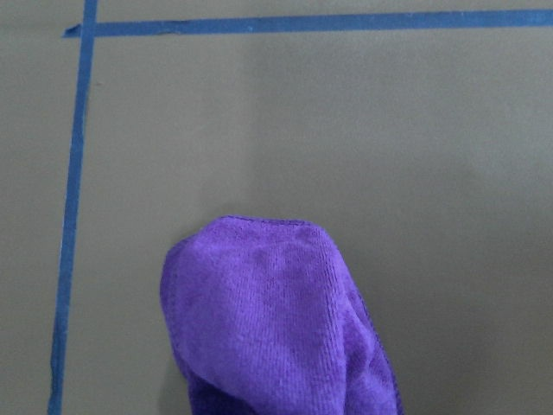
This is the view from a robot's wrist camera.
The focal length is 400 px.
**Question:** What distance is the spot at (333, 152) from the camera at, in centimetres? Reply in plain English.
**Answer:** From the look of it, the spot at (333, 152) is 24.4 cm from the camera.

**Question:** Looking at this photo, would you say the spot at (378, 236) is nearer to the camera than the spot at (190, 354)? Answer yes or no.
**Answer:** no

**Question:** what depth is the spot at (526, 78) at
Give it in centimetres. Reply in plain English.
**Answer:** The depth at the spot at (526, 78) is 23.0 cm.

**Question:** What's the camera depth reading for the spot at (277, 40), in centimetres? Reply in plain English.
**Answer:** The spot at (277, 40) sits 25.3 cm from the camera.

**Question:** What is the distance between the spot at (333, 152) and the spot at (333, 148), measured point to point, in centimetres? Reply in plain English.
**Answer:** The real-world distance between the spot at (333, 152) and the spot at (333, 148) is approximately 0.3 cm.

